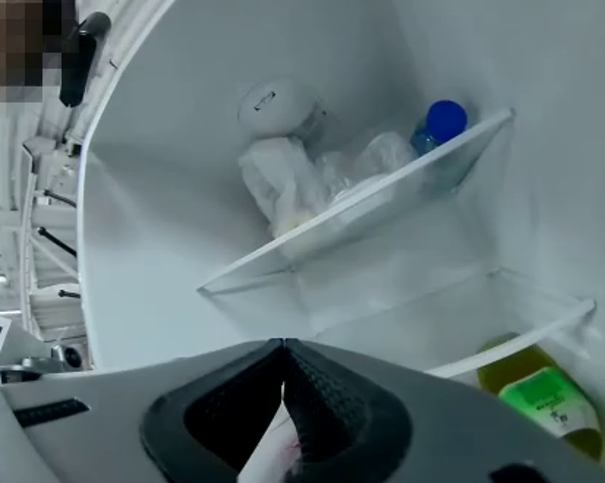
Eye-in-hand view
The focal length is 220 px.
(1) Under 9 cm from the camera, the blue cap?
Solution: No.
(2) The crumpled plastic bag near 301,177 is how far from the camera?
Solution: 33.0 cm.
